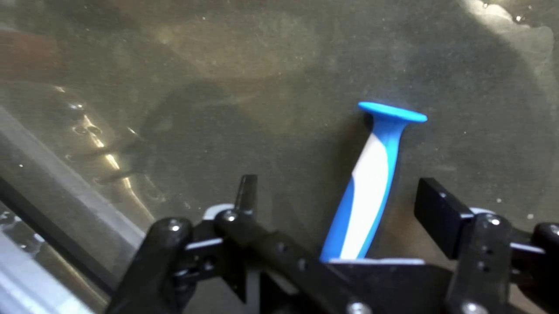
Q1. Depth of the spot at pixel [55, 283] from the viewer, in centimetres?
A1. 20.3 centimetres

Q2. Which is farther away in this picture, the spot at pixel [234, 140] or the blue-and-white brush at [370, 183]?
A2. the spot at pixel [234, 140]

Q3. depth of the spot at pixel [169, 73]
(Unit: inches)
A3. 7.4 inches

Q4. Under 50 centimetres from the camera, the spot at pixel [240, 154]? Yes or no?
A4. yes

